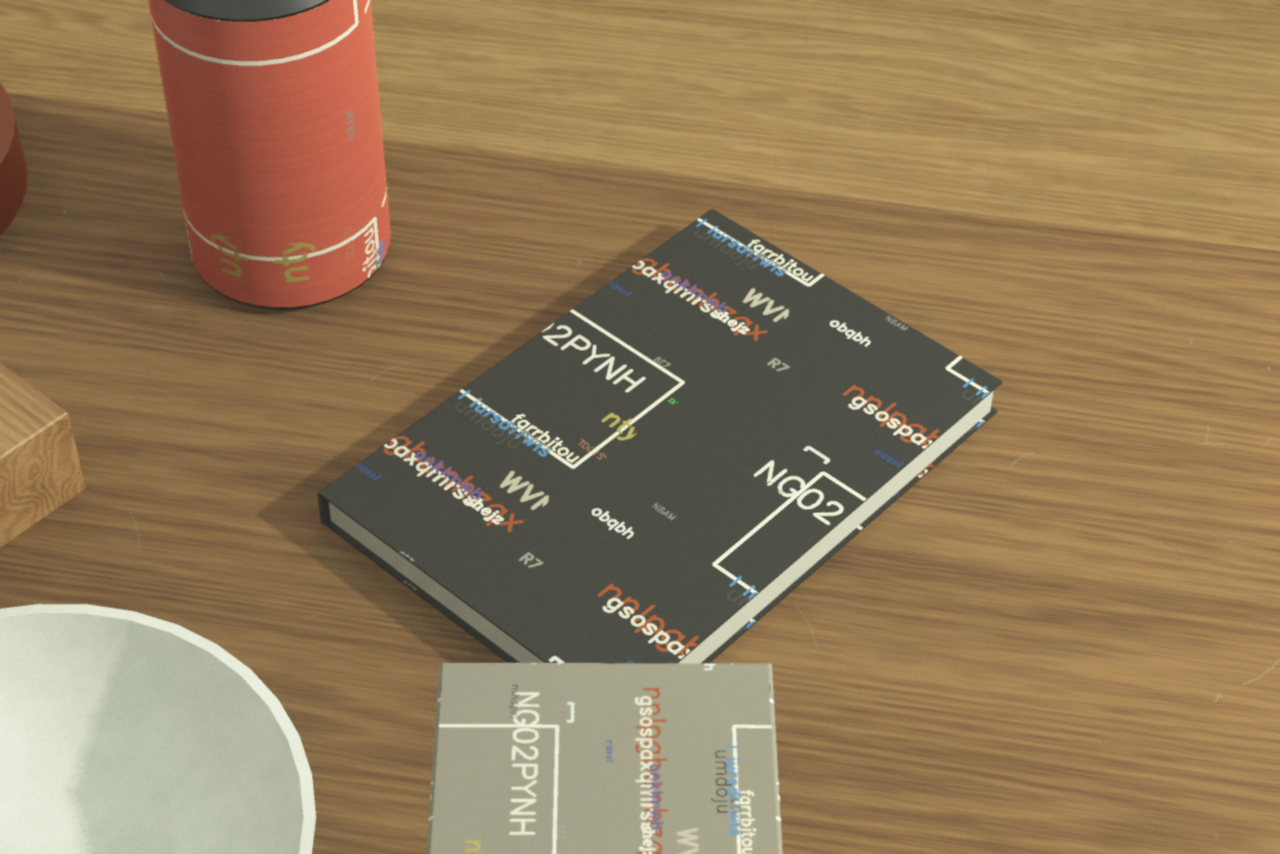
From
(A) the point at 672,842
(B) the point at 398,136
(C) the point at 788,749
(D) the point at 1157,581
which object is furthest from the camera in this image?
(B) the point at 398,136

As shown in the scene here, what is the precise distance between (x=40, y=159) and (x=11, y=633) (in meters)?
0.248

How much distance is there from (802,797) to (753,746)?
0.633 ft

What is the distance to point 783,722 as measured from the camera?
653 mm

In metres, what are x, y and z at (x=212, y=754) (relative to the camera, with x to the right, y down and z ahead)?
(-0.112, 0.086, 0.618)

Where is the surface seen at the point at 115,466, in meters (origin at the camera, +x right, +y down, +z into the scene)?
(-0.160, 0.012, 0.717)

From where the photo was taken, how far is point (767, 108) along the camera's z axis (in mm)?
2219

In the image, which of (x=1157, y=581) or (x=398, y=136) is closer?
(x=1157, y=581)

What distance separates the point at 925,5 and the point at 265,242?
168.4cm

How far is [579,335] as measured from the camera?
0.740m

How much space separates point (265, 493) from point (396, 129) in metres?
1.515

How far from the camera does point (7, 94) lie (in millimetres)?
805

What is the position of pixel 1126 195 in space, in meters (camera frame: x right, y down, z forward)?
(0.441, -0.210, 2.137)

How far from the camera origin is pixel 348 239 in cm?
75.2

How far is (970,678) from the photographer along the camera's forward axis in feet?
2.179

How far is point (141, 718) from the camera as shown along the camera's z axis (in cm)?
62.7

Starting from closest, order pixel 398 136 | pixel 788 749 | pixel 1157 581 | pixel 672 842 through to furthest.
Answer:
pixel 672 842 → pixel 788 749 → pixel 1157 581 → pixel 398 136

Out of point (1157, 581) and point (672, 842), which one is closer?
point (672, 842)

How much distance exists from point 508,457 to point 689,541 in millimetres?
63

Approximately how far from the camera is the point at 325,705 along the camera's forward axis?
0.655m

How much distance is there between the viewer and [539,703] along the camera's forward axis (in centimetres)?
45.4

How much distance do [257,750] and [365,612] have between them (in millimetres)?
80
